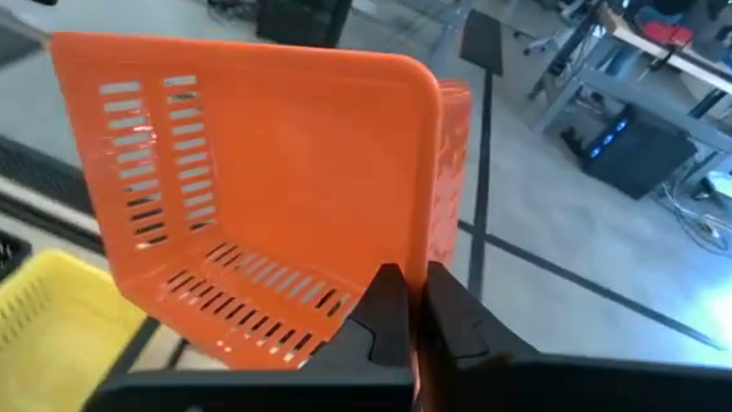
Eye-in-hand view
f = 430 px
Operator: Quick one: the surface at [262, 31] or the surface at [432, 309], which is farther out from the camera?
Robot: The surface at [262, 31]
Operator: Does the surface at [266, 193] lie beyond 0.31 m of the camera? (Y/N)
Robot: N
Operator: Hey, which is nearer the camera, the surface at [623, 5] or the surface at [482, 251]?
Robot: The surface at [482, 251]
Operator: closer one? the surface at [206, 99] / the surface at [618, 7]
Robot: The surface at [206, 99]
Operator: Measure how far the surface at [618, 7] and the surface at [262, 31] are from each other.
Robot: 2.49 m
